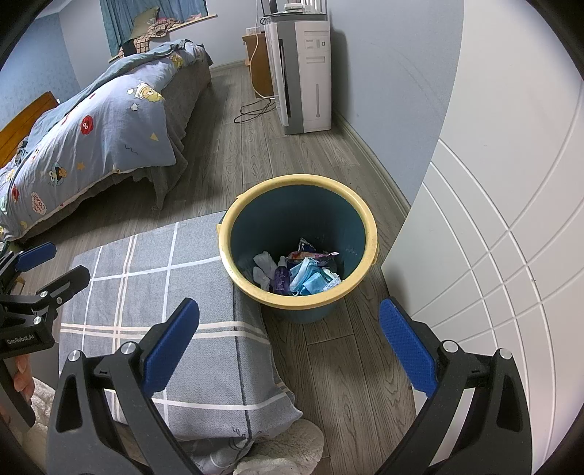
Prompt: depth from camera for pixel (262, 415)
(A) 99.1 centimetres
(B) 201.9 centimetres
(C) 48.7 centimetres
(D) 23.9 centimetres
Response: D

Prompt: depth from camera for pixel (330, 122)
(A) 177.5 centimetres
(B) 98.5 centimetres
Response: B

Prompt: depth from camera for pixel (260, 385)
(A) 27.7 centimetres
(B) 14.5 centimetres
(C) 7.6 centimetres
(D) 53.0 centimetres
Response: A

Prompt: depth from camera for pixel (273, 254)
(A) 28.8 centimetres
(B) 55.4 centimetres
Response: B

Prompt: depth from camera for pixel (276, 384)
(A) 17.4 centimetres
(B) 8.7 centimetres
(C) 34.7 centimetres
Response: C

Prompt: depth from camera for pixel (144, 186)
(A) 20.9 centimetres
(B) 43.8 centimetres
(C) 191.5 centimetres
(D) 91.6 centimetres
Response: D

